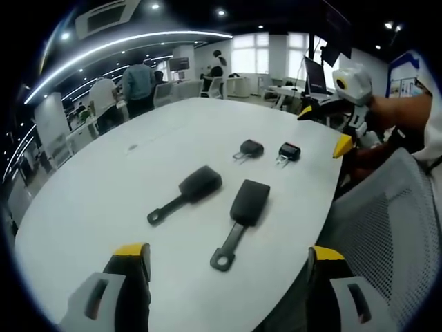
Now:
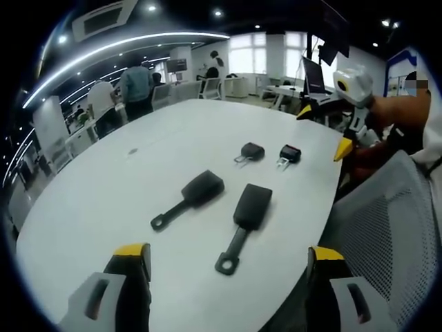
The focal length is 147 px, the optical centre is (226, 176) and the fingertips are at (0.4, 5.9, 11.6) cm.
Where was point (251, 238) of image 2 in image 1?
[247, 234]
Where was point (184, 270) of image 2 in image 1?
[179, 265]
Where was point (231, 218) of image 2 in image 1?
[228, 214]
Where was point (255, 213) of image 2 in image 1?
[252, 209]
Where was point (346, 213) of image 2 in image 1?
[345, 212]
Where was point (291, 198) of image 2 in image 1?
[289, 195]
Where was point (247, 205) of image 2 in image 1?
[244, 200]
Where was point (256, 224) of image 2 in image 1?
[253, 220]
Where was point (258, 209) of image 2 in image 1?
[256, 205]
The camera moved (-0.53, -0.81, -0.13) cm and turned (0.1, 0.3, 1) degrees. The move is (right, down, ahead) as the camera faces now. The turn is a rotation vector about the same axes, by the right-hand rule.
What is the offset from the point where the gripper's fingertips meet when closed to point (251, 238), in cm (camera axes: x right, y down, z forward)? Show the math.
Same point in image 1: (247, 234)
Lens distortion: small
Corrected for the turn = (247, 234) rotated by (-0.1, -0.3, -1) degrees = (247, 234)
Shift in x = 247 - 251 = -4 px, too small to triangulate
Depth by eye ≈ 21.5 cm
Right of the camera ≈ 3.9 cm
Down from the camera ≈ 9.8 cm
From the fingertips = (right, down, depth) - fingertips = (3.9, 9.8, 21.5) - (0.4, 5.9, 11.6) = (3.5, 3.9, 9.9) cm
Between the fingers? no
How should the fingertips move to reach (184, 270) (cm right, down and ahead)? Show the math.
Same point in image 1: (179, 265)
Lens distortion: too large to triangulate
Depth by eye ≈ 17.7 cm
Right of the camera ≈ -6.2 cm
Down from the camera ≈ 13.7 cm
From the fingertips = (right, down, depth) - fingertips = (-6.2, 13.7, 17.7) - (0.4, 5.9, 11.6) = (-6.6, 7.8, 6.1) cm
Between the fingers? no
